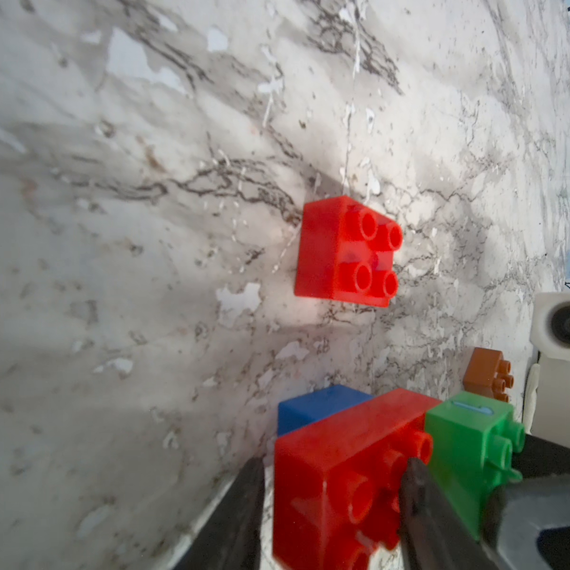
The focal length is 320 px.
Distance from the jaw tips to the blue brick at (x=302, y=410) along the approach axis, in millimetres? 10 millimetres
